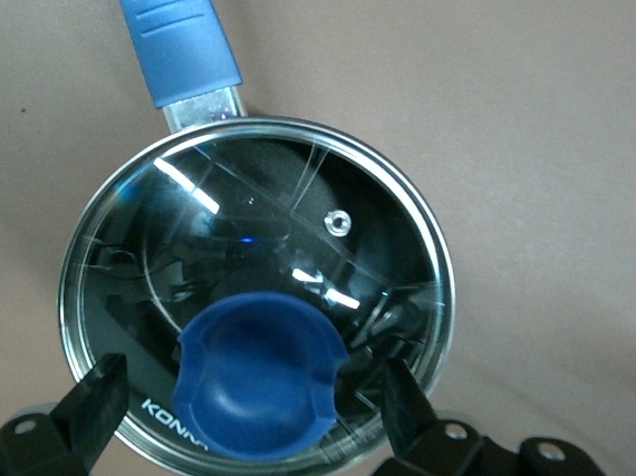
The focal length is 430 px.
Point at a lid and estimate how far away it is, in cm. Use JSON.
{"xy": [242, 205], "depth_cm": 19.0}
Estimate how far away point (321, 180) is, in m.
0.186
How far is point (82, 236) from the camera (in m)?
0.176
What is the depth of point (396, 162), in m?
0.261
